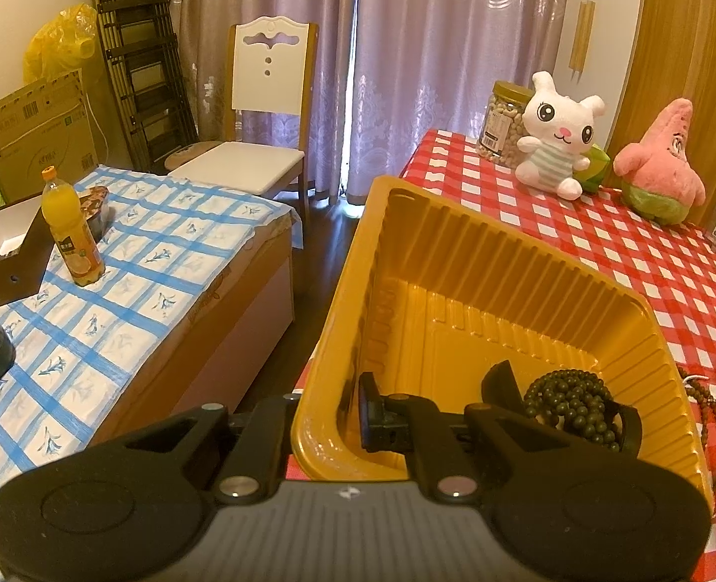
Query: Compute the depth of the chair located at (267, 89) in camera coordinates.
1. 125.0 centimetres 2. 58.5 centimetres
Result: 1.
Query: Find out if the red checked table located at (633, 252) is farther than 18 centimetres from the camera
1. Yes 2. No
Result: 1.
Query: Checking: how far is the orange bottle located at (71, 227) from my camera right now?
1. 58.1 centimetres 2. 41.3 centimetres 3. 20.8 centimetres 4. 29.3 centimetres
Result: 1.
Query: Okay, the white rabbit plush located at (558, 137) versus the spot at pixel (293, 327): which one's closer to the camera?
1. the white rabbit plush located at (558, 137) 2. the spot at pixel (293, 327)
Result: 1.
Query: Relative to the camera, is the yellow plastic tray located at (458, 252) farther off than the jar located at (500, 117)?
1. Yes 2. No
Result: 2.
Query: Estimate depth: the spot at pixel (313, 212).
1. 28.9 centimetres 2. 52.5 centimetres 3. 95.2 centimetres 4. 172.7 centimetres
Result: 4.
